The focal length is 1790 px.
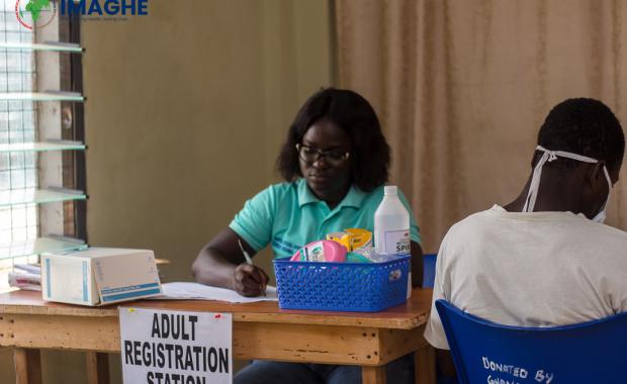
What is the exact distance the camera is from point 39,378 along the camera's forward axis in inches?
233

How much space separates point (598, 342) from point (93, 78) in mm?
3682

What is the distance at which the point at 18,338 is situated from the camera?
567cm

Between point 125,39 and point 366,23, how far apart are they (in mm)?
1703

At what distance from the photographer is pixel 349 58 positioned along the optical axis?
890cm

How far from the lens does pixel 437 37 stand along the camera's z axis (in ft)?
27.8

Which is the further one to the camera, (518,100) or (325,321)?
(518,100)

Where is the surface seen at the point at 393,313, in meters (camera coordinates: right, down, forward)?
(0.22, 0.33, 4.89)

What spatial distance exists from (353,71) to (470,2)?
0.85 meters

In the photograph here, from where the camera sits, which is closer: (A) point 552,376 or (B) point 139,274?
(A) point 552,376

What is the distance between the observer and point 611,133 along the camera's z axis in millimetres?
4375

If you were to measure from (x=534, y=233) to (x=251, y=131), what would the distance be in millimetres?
4680

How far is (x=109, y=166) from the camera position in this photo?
7387 millimetres

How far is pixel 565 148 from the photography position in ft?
14.2

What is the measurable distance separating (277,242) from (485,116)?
6.26 ft

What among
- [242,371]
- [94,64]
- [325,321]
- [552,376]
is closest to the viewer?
[552,376]

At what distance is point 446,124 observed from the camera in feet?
27.8

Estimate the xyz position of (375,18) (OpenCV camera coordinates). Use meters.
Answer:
(0.30, -0.85, 8.78)

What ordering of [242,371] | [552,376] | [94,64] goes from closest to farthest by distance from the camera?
[552,376] < [242,371] < [94,64]

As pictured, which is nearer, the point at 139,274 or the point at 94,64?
the point at 139,274

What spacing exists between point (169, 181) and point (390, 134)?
135cm

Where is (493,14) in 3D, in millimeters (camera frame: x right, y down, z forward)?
(815, -806, 8148)

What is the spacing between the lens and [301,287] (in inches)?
197
